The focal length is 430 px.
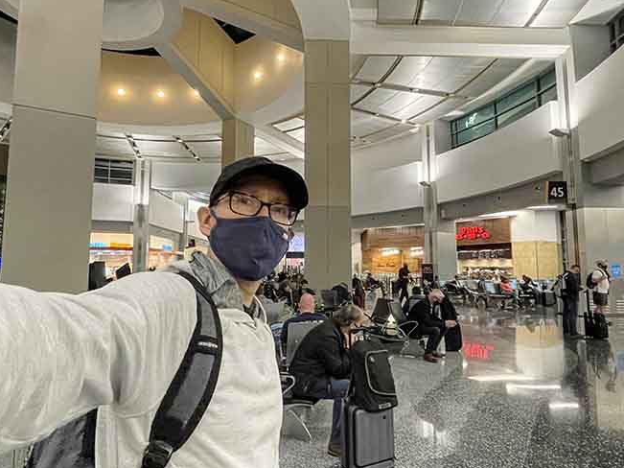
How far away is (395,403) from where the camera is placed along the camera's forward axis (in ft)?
10.6

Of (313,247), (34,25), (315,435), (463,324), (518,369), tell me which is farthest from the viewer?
(463,324)

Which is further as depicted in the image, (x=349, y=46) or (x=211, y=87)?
(x=211, y=87)

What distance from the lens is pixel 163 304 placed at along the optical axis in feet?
2.57

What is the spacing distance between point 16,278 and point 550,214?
20219 millimetres

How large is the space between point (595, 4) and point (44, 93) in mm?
12120

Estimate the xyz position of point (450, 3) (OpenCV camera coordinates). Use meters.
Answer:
(3.07, -5.12, 9.42)

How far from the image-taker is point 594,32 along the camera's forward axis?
11302 millimetres

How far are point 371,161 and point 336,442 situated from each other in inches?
817

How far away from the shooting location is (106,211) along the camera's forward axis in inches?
820

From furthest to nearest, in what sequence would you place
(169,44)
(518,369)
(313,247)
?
1. (169,44)
2. (313,247)
3. (518,369)

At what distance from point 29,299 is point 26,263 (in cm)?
308

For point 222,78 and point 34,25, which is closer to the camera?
point 34,25

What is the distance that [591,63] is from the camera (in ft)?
37.0

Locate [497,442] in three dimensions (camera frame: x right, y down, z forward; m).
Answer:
(1.62, 1.81, 3.75)

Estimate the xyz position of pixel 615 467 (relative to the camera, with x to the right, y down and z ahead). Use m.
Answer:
(2.29, 1.76, 3.24)

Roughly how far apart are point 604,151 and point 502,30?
396 centimetres

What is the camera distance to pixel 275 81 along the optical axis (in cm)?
1239

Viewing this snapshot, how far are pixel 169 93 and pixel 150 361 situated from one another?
15.8 m

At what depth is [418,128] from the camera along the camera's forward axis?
19.7 metres

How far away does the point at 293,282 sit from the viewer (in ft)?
47.8

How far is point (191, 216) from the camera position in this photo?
2886 centimetres

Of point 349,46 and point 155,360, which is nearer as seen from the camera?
point 155,360
